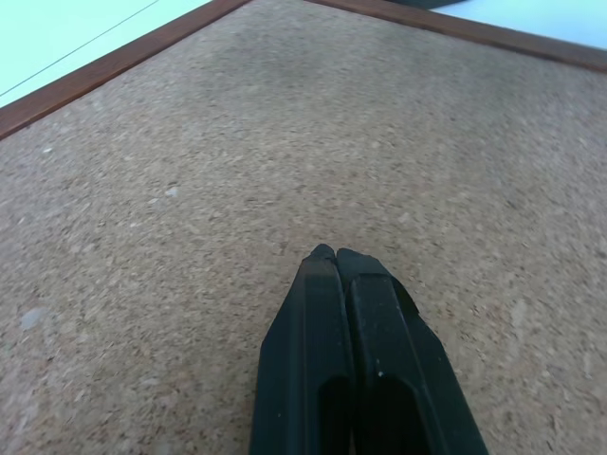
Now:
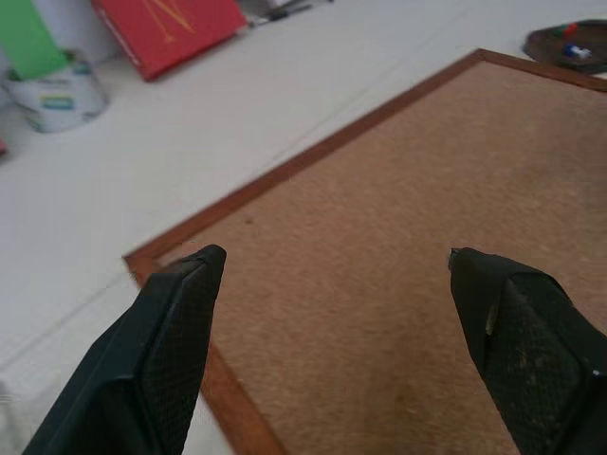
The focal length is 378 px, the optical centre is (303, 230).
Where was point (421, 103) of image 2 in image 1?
[156, 61]
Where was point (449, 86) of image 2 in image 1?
[209, 31]
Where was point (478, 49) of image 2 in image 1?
out of view
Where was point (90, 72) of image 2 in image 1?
out of view
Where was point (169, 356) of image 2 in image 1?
on the gripper
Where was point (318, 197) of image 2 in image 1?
out of view
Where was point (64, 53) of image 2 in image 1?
out of view
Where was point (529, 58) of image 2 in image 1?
out of view
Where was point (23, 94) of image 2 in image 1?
out of view
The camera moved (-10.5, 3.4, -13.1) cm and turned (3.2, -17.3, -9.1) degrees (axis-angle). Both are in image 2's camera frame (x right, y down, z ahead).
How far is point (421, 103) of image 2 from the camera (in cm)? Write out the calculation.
In image 1: (156, 61)
Lens distortion: small
Without the rotation = (156, 61) rotated by (-3.2, 17.3, 9.1) degrees = (302, 84)
Disparity in x = 302 - 421 = -119 px
Pixels from centre = 302 - 303 = -1 px
Depth = (focal length · move right - pixels from centre · move ahead) / disparity = (378 · (-10.5) - (-1) · (-13.1)) / (-119) = (-3969 - 13.1) / (-119) = -3982.1 / (-119) = 33.5 cm
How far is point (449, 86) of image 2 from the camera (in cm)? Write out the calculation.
In image 1: (209, 31)
Lens distortion: small
Without the rotation = (209, 31) rotated by (-3.2, 17.3, 9.1) degrees = (355, 57)
Disparity in x = 355 - 449 = -94 px
Pixels from centre = 355 - 303 = 52 px
Depth = (focal length · move right - pixels from centre · move ahead) / disparity = (378 · (-10.5) - 52 · (-13.1)) / (-94) = (-3969 - (-681.2)) / (-94) = -3287.8 / (-94) = 35.0 cm
